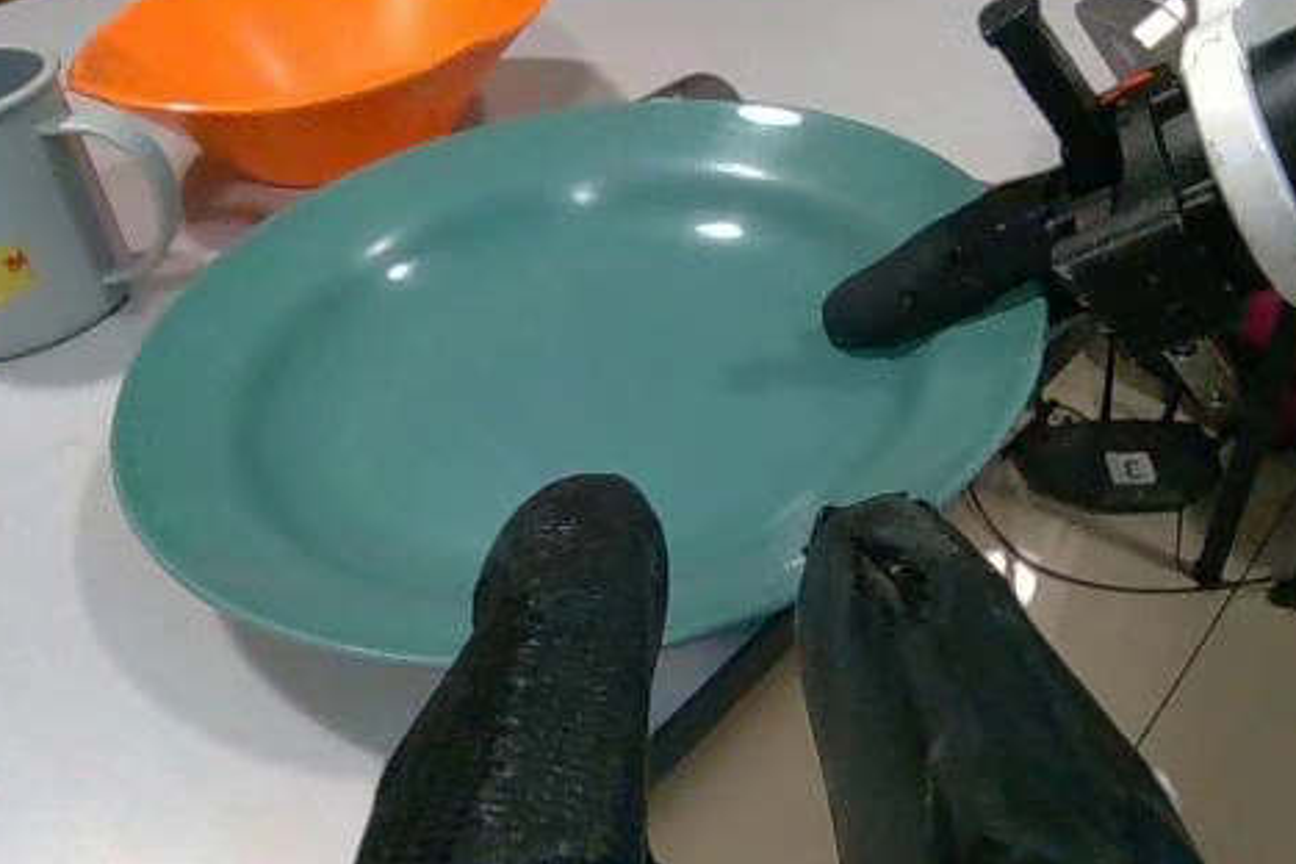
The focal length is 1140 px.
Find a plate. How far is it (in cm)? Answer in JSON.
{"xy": [522, 306], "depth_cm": 32.4}
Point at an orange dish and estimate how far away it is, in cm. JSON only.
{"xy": [311, 65], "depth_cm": 47.7}
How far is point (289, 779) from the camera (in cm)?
22.3
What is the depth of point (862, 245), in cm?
31.6
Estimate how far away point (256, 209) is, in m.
0.413
